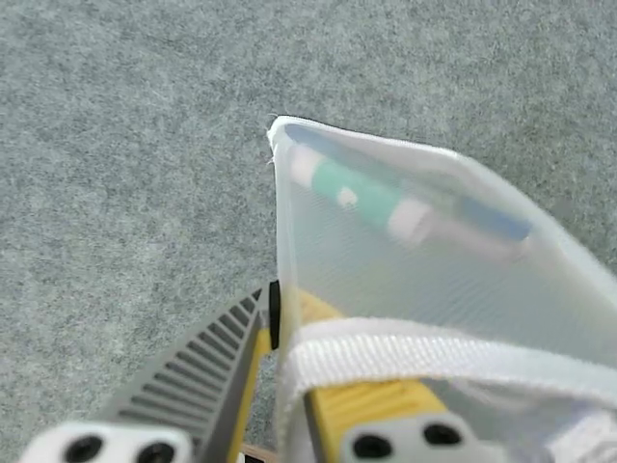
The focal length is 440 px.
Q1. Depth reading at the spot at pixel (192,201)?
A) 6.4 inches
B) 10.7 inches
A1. B

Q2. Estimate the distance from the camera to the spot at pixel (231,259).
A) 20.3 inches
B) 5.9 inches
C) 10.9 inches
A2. C

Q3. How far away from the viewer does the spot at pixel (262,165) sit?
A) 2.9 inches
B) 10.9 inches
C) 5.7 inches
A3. B

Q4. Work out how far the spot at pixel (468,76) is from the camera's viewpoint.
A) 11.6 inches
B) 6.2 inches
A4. A

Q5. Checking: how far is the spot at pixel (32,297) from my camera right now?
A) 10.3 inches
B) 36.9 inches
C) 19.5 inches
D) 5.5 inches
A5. A

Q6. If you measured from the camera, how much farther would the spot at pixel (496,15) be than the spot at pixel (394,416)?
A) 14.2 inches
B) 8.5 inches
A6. B

